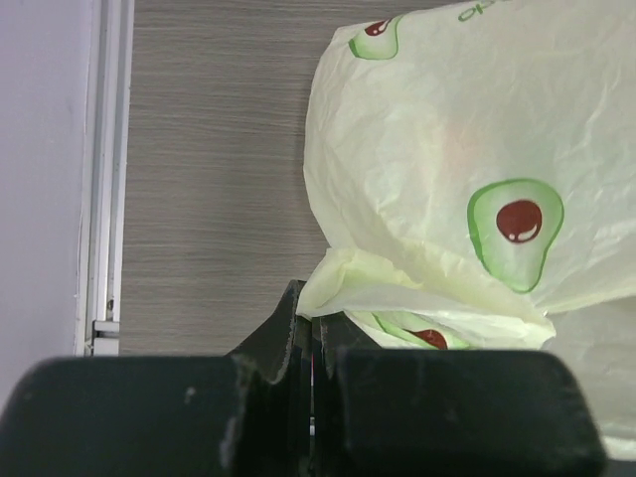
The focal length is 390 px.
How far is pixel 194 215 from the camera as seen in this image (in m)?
0.397

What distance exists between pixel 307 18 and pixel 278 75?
0.066 m

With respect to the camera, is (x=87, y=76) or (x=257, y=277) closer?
(x=257, y=277)

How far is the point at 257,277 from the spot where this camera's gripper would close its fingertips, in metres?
0.254

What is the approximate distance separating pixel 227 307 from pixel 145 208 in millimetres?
132

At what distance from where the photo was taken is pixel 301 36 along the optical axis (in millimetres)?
398

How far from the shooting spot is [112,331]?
411 mm

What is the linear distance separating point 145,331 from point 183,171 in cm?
16.8

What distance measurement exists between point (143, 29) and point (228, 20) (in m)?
0.089

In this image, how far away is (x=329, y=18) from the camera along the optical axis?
398 mm

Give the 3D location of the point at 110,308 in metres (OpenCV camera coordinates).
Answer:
(-0.220, 0.072, 0.410)

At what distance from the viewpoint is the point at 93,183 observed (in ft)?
1.400

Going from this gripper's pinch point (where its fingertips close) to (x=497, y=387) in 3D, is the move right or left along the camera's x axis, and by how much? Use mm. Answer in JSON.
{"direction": "right", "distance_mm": 18}

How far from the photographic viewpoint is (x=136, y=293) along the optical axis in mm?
397

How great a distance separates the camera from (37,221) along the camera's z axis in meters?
0.381

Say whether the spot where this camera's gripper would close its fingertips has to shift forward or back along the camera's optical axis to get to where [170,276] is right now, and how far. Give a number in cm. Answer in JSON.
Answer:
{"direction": "forward", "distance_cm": 24.8}

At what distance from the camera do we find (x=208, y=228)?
39.7cm

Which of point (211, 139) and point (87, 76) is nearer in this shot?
point (211, 139)

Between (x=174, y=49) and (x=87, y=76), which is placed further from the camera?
(x=87, y=76)

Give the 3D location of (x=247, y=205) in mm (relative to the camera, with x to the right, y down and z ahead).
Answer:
(-72, -36, 397)

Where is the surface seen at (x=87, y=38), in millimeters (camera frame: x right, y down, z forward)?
(-262, -229, 437)

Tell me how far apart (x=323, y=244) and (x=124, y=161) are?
0.223 metres

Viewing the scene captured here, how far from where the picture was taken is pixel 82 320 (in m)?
0.422

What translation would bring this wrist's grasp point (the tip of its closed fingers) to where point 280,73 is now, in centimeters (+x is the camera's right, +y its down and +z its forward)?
(-3.6, -19.0, 24.9)

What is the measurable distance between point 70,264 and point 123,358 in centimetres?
47.3
